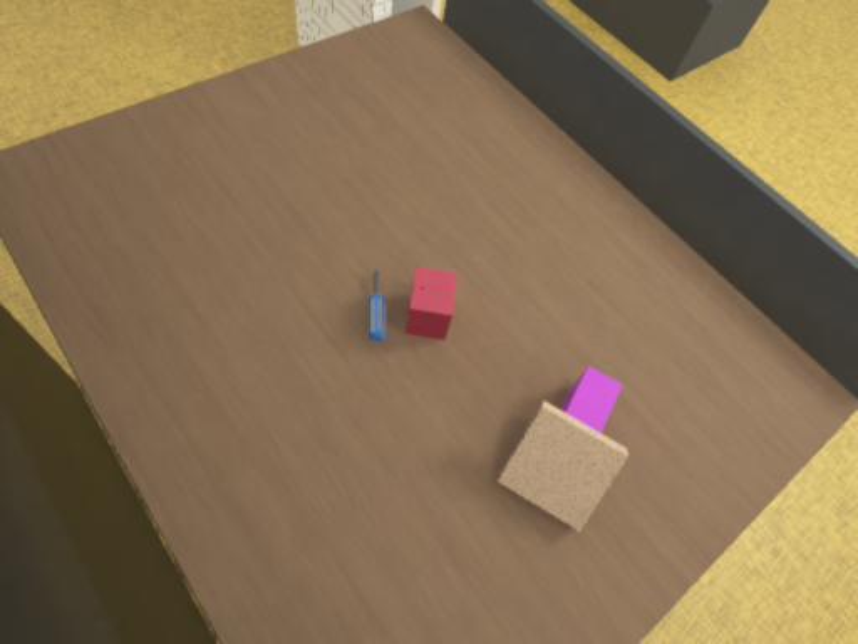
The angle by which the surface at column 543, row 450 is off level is 42 deg.
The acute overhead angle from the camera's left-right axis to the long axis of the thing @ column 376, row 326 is 87 deg.
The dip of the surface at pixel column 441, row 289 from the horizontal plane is 0 deg.
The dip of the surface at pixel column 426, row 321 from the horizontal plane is 90 deg.
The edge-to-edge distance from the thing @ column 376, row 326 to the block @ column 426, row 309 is 2.7 cm.
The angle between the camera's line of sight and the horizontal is 59 deg.
